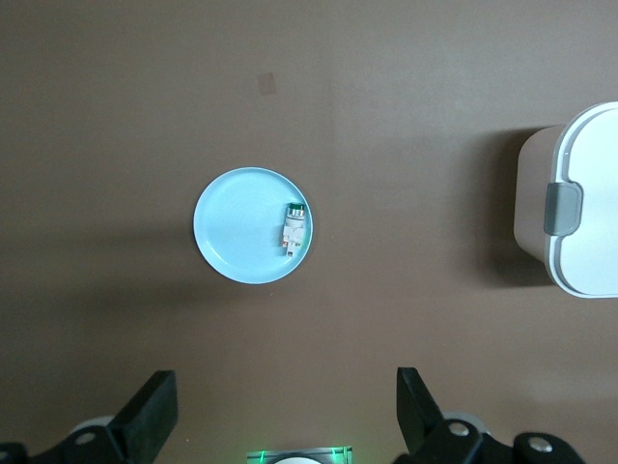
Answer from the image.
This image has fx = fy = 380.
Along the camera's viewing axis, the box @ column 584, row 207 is 44.5 centimeters out.
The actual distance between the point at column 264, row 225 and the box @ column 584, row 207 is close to 43.2 centimeters.
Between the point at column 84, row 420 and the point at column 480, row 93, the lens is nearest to the point at column 480, row 93.
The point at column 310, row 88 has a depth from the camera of 55.6 centimeters.
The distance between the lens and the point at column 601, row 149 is 43.0 centimeters.
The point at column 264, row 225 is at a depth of 59.7 centimeters.
